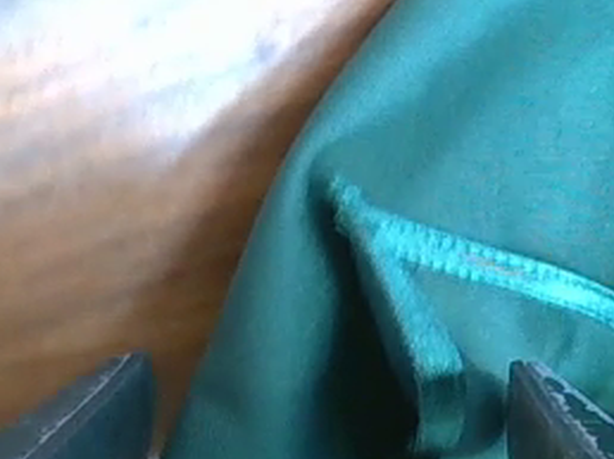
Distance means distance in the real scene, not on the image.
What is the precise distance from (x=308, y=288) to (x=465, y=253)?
35mm

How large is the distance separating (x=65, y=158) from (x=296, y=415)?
0.061m

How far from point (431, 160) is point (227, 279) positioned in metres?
0.044

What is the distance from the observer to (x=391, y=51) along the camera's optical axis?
155mm

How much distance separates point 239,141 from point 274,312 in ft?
0.097

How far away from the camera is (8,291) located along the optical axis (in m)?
0.142

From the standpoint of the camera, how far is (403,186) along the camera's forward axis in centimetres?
16.9

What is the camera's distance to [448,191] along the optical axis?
17.5 cm

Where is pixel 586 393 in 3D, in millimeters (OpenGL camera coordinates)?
(62, -37, -202)

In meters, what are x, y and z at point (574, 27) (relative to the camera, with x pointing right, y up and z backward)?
(0.053, 0.040, -0.179)

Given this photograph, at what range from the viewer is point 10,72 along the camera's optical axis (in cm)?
13.4

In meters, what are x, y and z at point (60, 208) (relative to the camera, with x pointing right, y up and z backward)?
(-0.037, 0.003, -0.143)

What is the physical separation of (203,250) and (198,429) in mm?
31

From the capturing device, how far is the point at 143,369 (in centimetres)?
14.3

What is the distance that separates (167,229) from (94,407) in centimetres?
3.9

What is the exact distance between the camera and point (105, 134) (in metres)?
0.143

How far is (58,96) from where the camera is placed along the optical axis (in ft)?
0.454

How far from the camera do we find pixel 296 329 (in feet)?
0.532
